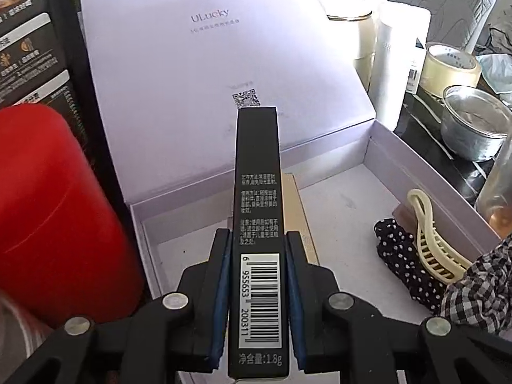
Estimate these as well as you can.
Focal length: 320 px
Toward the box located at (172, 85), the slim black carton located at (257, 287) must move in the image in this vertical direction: up.
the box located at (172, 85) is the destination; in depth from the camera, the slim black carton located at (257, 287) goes farther
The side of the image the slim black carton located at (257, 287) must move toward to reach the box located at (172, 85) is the left.
